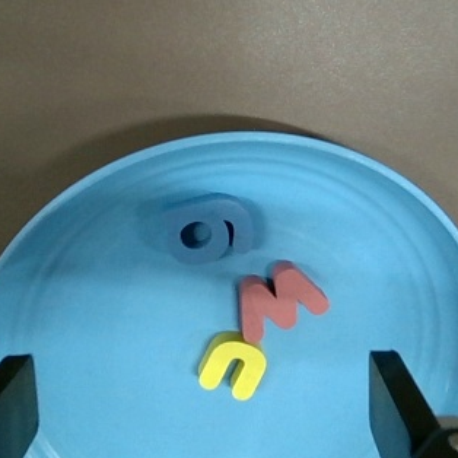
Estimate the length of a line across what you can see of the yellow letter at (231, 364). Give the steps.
Real size: about 2.4 cm
Opposite edges: (206, 353), (261, 378)
Size in pixels = sqrt((261 - 206)^2 + (378 - 353)^2) = 60 px
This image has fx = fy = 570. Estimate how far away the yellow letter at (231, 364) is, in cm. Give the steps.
Distance = focal length * real size / size in pixels = 570 * 2.4 / 60 = 22.8 cm
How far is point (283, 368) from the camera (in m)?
0.23
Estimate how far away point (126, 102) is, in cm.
20.1
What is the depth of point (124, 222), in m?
0.20
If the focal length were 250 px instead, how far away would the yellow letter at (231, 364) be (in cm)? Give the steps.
Distance = focal length * real size / size in pixels = 250 * 2.4 / 60 = 10.0 cm
